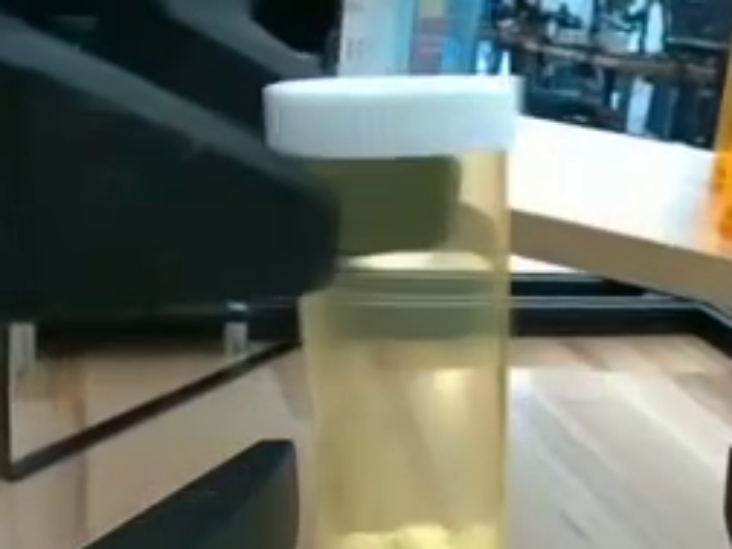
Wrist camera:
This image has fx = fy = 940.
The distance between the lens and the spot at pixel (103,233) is 108 millimeters.
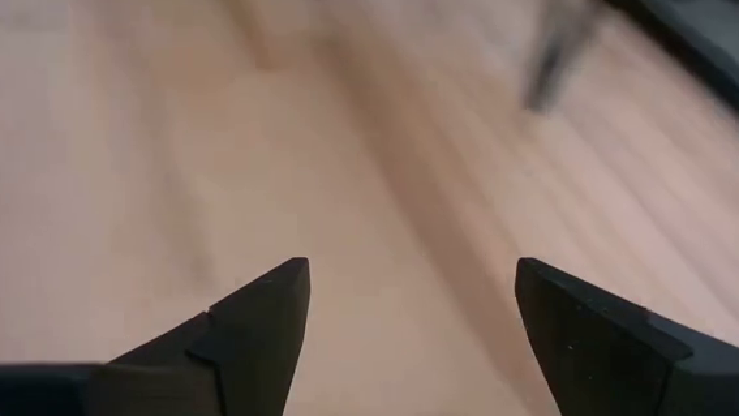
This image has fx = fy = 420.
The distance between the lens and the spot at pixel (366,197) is 257 millimeters.
